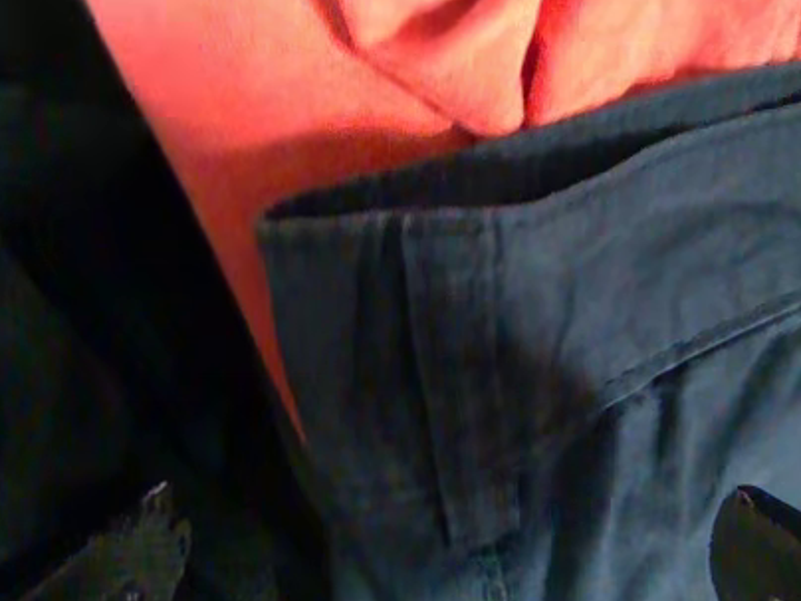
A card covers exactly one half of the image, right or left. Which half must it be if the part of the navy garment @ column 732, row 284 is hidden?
right

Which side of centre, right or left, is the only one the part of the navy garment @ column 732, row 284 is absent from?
left

